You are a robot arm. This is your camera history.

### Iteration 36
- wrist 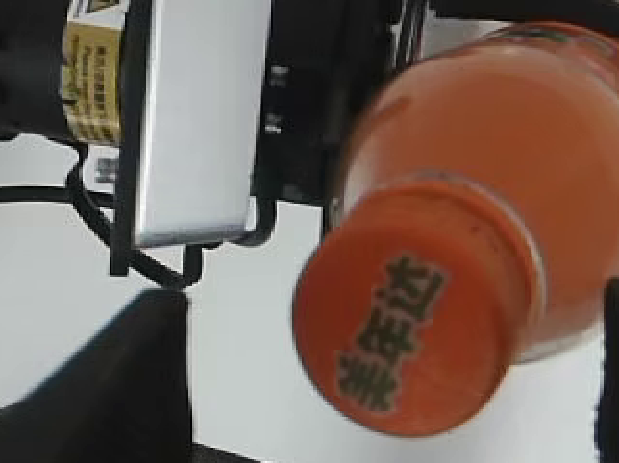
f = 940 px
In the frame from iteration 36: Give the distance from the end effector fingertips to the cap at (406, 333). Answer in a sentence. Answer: The gap from the gripper tips to the cap at (406, 333) is around 0.6 centimeters.

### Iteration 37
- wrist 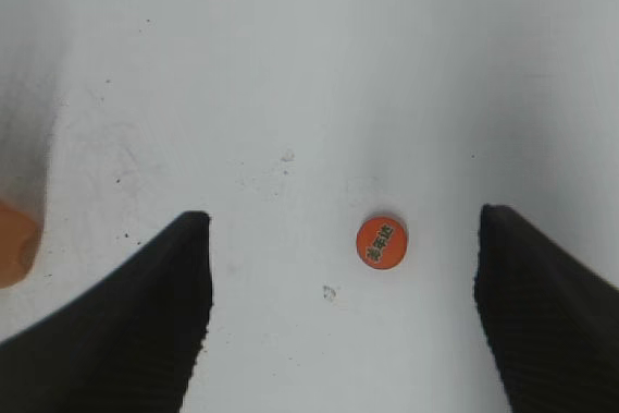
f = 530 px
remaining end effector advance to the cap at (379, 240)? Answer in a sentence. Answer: The gripper's remaining advance to be level with the cap at (379, 240) is 14.8 centimeters.
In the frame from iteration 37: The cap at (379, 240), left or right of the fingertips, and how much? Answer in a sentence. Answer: The off-center distance of the cap at (379, 240) from the gripper centerline is 2.2 centimeters right.
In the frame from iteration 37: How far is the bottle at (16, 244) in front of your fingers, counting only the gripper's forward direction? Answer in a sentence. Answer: Measured along the approach axis, the fingertips are short of the bottle at (16, 244) by 17.3 centimeters.
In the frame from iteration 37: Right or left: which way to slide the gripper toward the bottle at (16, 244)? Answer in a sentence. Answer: To reach the bottle at (16, 244), the hand has to go left.
